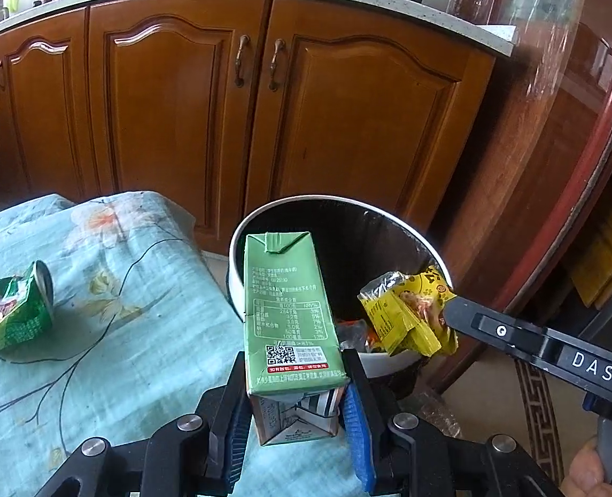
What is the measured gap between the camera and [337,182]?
72.1 centimetres

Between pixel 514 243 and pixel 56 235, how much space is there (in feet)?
2.330

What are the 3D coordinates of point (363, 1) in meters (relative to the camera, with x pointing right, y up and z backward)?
(0.102, 0.433, -0.451)

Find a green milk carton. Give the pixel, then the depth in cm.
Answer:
(288, 317), 11.6 cm

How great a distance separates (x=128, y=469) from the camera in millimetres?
58

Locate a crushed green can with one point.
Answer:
(7, 317)

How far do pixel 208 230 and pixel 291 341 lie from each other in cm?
78.8

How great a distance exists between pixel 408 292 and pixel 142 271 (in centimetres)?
20.5

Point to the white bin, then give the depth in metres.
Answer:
(405, 365), 0.225 metres

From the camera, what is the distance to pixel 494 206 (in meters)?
0.585

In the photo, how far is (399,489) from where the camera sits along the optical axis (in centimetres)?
6.0

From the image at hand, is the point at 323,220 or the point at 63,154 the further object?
the point at 63,154

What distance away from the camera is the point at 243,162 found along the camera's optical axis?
2.347 ft

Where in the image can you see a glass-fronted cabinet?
[576,98]

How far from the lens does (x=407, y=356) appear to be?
8.60 inches

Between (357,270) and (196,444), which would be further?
(357,270)

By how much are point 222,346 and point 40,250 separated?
0.704 feet

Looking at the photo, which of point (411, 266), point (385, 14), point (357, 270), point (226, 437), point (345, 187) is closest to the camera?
point (226, 437)

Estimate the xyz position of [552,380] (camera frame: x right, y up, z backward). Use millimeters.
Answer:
(838, -420, -816)

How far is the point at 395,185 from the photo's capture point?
2.307ft

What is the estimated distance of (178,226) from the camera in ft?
1.078

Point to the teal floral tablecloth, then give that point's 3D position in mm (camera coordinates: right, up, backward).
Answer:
(106, 338), at (-141, -61, -197)
